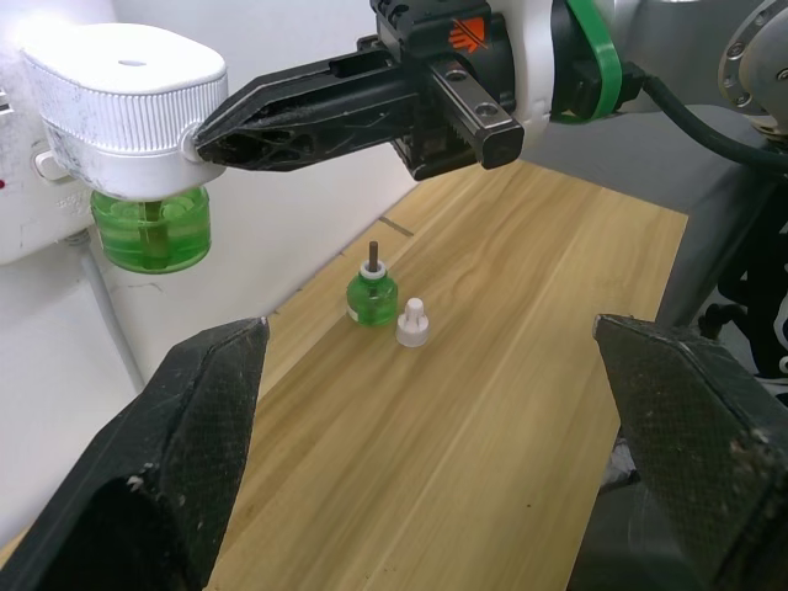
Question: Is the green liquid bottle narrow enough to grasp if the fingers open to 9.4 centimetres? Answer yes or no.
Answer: Yes.

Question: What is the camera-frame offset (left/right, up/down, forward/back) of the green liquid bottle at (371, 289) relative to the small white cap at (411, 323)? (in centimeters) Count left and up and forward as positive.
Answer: (3.3, 2.7, 0.0)

